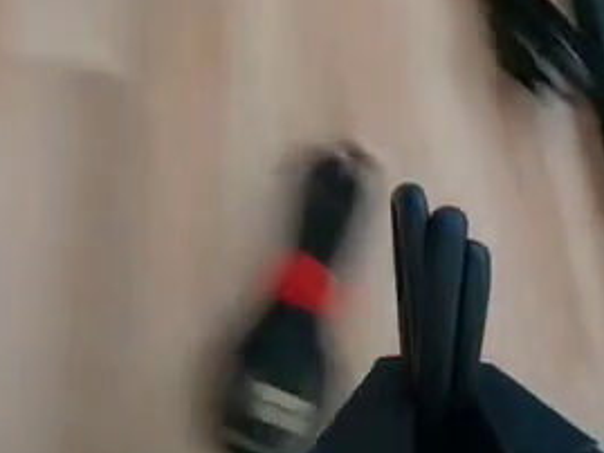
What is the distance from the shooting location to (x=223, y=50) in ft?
1.024

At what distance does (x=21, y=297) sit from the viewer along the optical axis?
0.247 meters

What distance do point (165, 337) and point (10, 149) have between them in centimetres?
8.5

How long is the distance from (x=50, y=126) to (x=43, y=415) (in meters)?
0.103

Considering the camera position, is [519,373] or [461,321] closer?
[461,321]

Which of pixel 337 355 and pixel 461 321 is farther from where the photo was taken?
pixel 337 355

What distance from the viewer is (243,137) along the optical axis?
0.300 meters

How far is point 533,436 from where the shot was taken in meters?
0.076

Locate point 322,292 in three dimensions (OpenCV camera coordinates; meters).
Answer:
(0.008, 0.025, 0.275)

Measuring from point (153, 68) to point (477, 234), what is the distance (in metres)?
0.157

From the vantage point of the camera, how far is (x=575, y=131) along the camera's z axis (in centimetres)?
37.9

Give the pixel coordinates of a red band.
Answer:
(304,283)

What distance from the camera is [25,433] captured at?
0.232 m

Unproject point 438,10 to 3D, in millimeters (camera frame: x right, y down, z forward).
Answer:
(71, -110, 371)

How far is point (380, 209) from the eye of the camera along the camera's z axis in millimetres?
313

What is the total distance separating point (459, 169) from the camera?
338 millimetres

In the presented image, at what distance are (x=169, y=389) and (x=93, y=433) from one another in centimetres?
2.8
